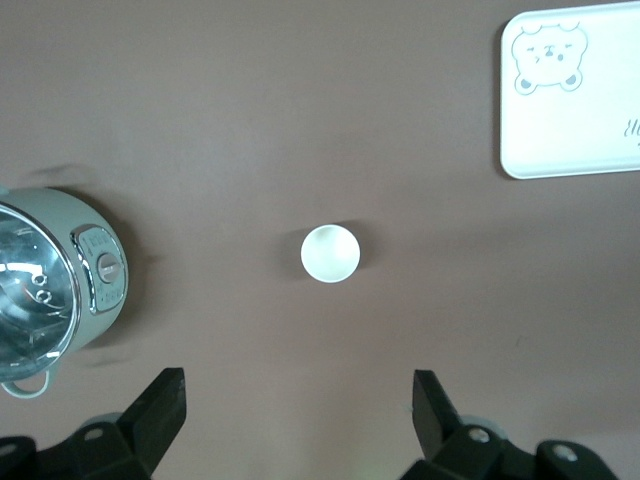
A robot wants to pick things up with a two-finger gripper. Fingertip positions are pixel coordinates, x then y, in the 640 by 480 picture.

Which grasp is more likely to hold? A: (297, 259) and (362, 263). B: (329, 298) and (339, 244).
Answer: A

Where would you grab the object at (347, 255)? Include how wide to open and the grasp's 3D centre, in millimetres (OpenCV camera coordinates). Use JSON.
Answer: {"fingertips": [[297, 248], [363, 250]], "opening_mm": 90, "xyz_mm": [10, 7, 531]}

